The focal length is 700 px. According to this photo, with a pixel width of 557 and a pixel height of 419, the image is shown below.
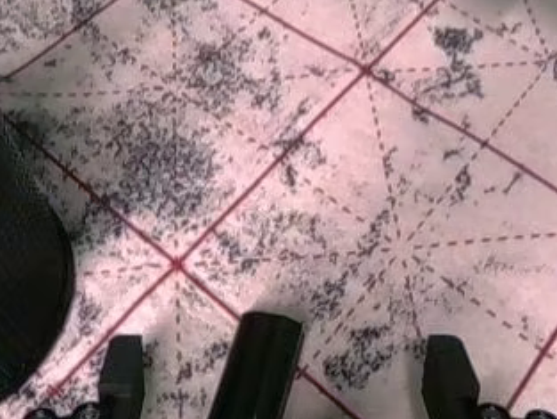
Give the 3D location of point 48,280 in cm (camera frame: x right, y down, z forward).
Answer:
(-6.5, 2.0, 19.9)

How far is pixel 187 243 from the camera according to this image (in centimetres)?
22.4

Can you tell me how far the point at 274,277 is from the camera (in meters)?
0.220

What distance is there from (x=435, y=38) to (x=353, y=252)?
0.316ft

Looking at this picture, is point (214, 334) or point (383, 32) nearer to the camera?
point (214, 334)

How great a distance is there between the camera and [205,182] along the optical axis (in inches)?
9.22

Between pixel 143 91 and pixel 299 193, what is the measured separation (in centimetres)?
7.0

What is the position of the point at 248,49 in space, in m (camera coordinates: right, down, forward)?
(-0.012, -0.061, 0.261)

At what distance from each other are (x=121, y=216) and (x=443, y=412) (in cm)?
12.1

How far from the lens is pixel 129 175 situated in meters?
0.235

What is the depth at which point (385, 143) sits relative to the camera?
0.798 ft

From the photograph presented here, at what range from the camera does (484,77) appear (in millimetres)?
258

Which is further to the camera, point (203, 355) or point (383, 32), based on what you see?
point (383, 32)

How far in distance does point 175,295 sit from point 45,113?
0.276 ft

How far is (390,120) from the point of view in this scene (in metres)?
0.248

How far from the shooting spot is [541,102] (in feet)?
0.832

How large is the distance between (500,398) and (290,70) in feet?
0.425

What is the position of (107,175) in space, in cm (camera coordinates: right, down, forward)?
(-5.8, -1.2, 23.5)

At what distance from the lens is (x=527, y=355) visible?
0.694 feet

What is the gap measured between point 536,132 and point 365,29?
0.074 meters
